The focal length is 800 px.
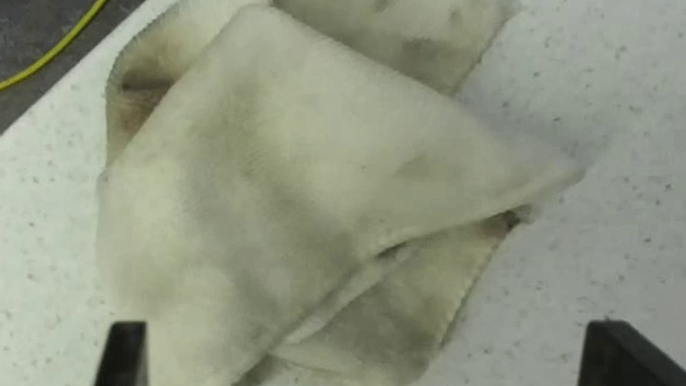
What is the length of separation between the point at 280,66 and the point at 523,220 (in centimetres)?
11.0

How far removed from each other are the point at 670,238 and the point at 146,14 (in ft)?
0.70

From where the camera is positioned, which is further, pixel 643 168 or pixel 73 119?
pixel 643 168

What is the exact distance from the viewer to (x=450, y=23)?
30.2 cm

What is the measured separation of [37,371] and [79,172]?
3.06 inches

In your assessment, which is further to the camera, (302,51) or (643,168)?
(643,168)

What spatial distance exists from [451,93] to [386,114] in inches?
1.59

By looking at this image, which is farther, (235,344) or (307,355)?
(307,355)

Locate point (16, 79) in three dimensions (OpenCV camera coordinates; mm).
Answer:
(-456, -162, 1080)

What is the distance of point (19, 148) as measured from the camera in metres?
0.28

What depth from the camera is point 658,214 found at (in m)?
0.33

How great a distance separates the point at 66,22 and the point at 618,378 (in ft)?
3.52

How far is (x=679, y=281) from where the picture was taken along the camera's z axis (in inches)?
13.09

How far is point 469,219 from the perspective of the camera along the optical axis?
29.1 centimetres

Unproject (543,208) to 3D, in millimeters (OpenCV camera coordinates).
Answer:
(73, 6, 316)

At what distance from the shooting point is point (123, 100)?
10.37 inches

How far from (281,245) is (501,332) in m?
0.10

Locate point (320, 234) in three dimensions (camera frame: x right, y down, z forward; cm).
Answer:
(-0.8, 1.4, 27.6)

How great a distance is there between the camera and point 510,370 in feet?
1.06

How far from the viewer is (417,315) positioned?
1.015 ft

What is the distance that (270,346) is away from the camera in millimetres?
266
